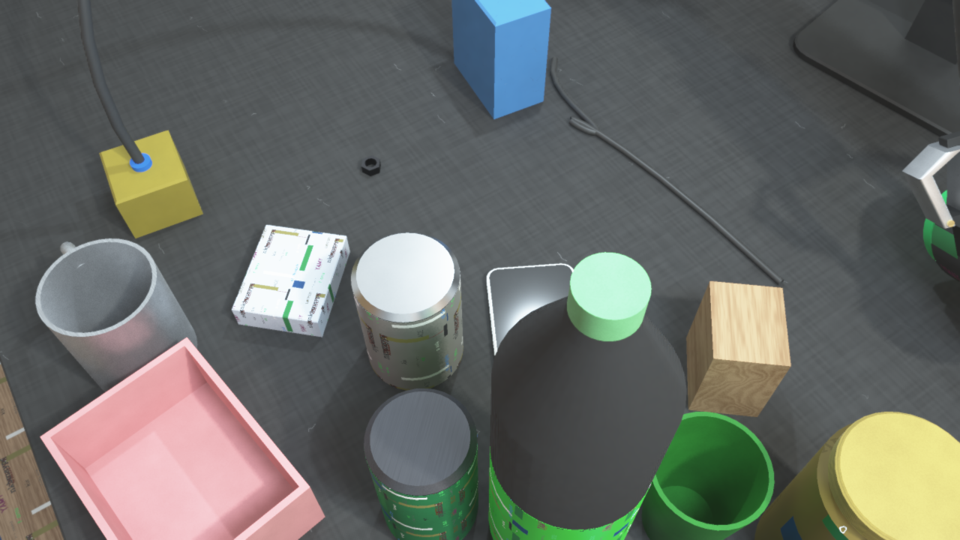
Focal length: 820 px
The nut @ column 370, row 162 vs the bin @ column 180, row 460: is the first one farther from the camera? Format: JSON
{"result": true}

Does the camera see the spot at column 170, row 196 from a shorter distance than the cup @ column 708, row 481? Format: JSON
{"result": false}

If I'm looking through this camera, how far away is the spot at column 695, row 436? Report lengths in centimeters. No need to be exact. Format: JSON
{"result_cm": 52}

Work out how far the spot at column 940, row 396 is from the camera's viewpoint. Report lengths in centimeters. No need to be exact. Format: JSON
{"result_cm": 62}

Hey, which is nearer the camera, the spot at column 634, row 504 or the spot at column 385, row 265? Format: JSON
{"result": "spot at column 634, row 504"}

Say the depth of the spot at column 166, row 397. Report lengths in centimeters. No need to be exact. Format: JSON
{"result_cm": 60}

What's the distance between the cup @ column 708, row 481 and the nut @ column 370, row 162? Report lengths in centimeters. No need to be exact. Format: JSON
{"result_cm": 40}

